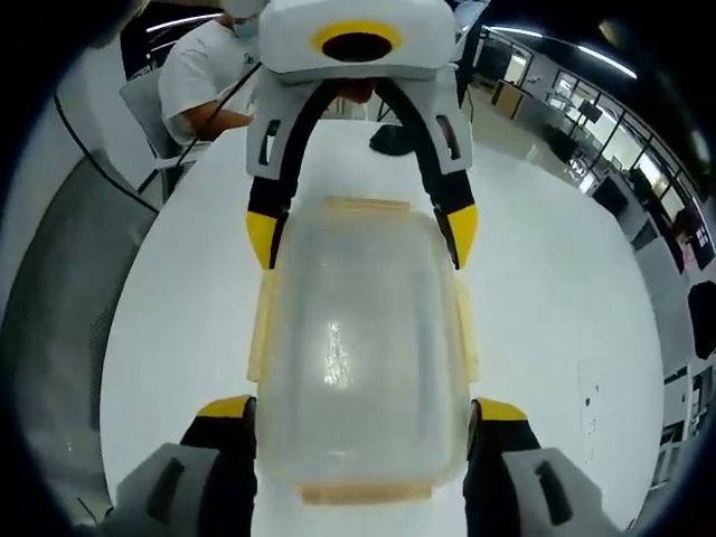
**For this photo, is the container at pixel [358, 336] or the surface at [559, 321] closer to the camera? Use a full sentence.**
Of the container at pixel [358, 336] and the surface at [559, 321], the camera is closer to the container at pixel [358, 336].

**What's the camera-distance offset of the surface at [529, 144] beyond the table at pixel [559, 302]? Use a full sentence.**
The surface at [529, 144] is more remote from the camera than the table at pixel [559, 302] by 220.7 centimetres.

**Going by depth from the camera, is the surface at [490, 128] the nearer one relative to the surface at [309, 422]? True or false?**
False.

